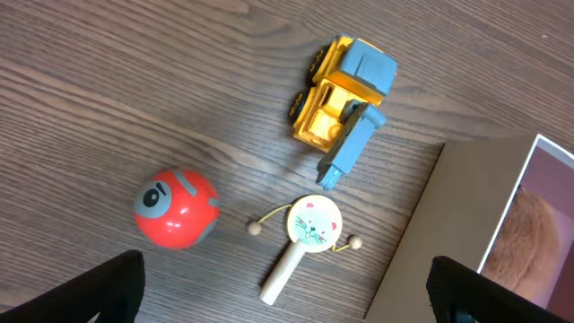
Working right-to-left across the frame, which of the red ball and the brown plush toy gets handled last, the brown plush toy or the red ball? The red ball.
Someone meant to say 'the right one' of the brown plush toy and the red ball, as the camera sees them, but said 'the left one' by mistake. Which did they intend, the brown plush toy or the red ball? The brown plush toy.
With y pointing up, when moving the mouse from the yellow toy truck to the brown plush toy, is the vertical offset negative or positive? Negative.
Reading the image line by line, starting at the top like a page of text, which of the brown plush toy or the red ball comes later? The brown plush toy.
